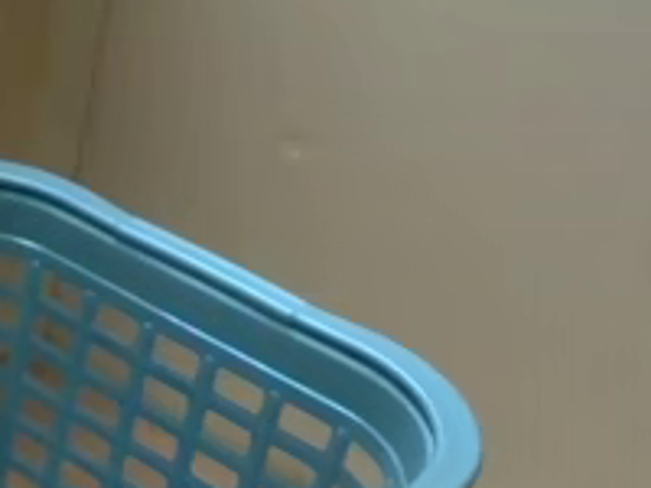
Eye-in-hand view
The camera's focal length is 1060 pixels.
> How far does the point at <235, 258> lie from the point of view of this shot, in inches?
That's 30.9 in.
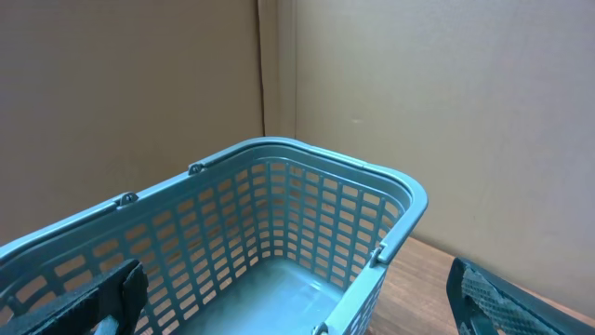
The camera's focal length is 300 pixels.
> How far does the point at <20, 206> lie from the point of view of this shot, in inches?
That's 17.3 in.
